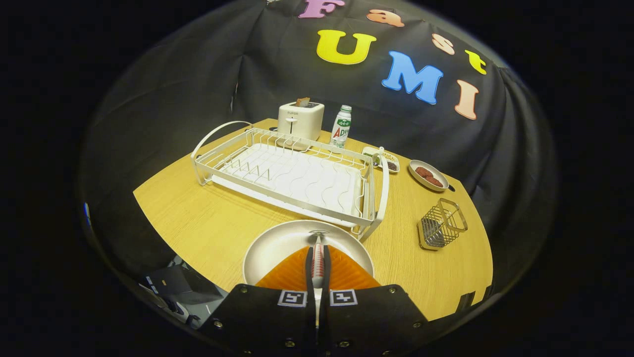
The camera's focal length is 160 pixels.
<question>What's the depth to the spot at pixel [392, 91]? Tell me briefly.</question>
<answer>Looks like 26.3 inches.</answer>
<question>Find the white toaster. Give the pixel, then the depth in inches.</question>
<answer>[301, 121], 18.1 inches</answer>
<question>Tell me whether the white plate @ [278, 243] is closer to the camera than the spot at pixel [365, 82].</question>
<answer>Yes</answer>
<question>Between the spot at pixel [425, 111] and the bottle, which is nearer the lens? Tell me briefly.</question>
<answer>It's the bottle.</answer>
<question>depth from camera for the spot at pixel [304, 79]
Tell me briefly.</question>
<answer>I'd say 27.8 inches.</answer>
